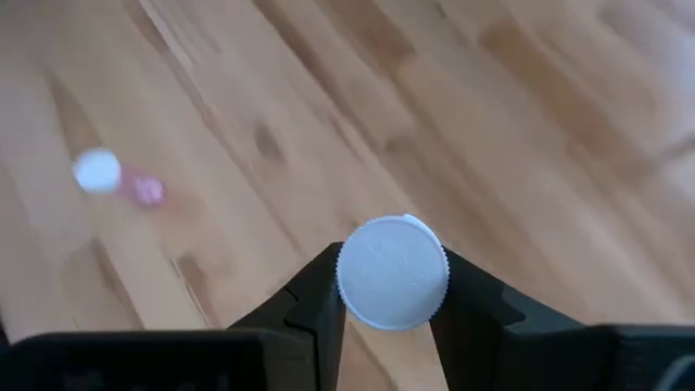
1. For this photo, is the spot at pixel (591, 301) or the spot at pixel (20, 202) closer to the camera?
The spot at pixel (591, 301).
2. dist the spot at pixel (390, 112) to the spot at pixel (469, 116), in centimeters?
6.4 cm.
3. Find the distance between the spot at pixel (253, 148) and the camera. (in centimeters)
29.1 cm.
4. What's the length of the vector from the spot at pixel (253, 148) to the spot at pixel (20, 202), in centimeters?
20.6 cm.
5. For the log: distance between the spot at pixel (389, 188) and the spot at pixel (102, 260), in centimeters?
23.6 cm.
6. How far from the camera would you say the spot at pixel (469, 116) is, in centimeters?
28.3 cm.
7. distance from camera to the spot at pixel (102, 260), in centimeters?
27.8 cm.
